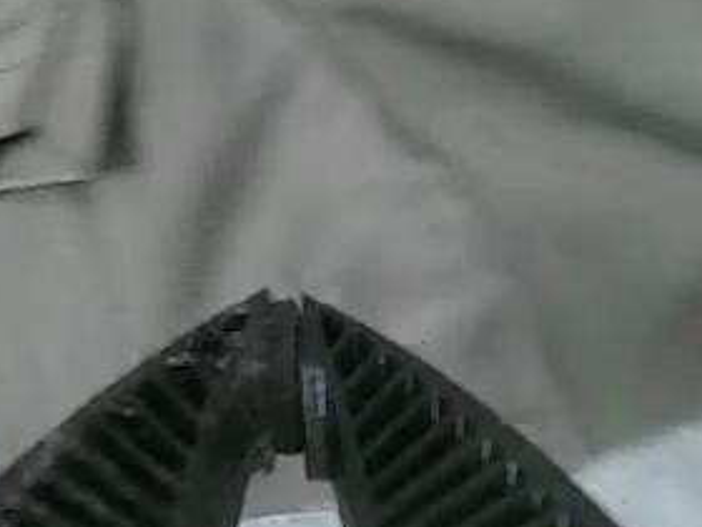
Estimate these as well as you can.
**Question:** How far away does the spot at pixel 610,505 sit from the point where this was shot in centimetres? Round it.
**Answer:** 24 cm

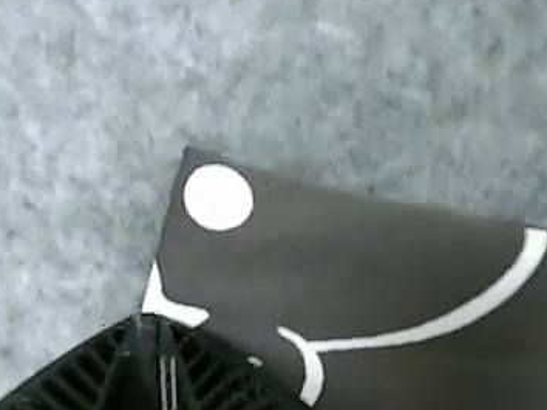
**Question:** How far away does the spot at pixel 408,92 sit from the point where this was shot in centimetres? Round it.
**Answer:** 12 cm

